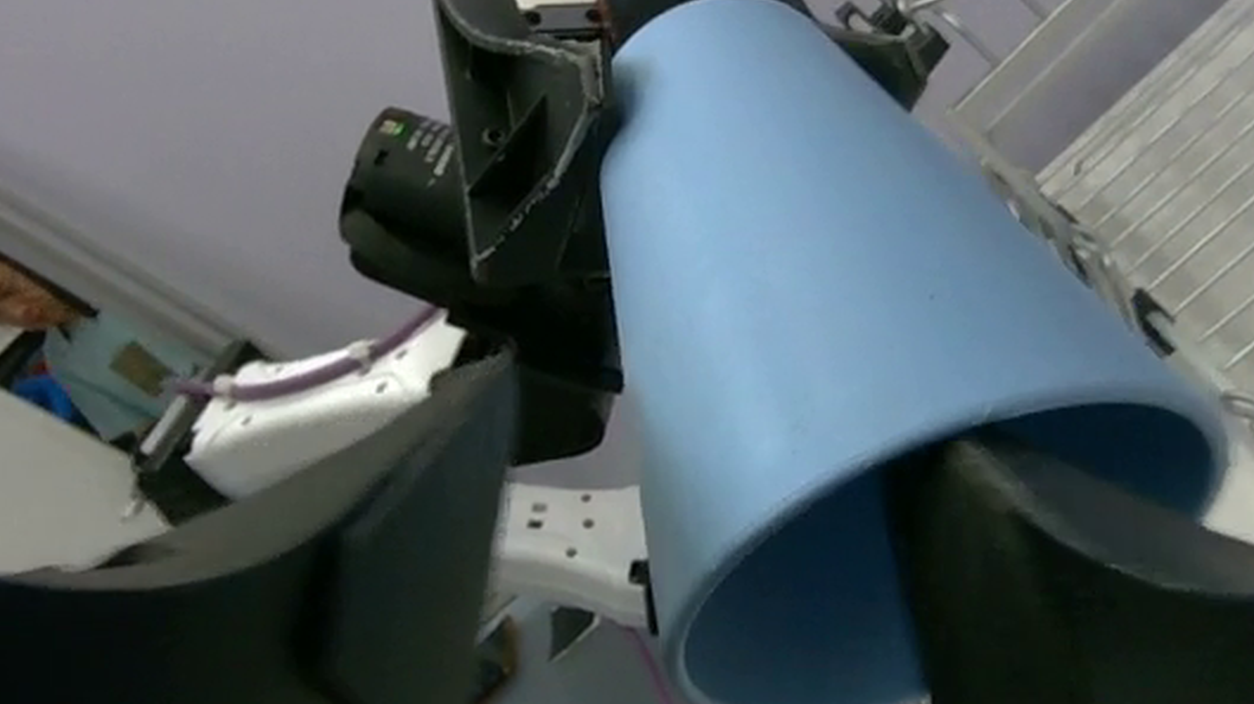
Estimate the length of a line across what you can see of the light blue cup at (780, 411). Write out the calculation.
True span ~ 7.5 cm
Endpoints: (650, 544), (993, 197)
Span in pixels = sqrt((993 - 650)**2 + (544 - 197)**2) = 488 px
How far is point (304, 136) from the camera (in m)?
0.70
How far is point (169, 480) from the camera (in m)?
0.48
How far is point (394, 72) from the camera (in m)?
0.68
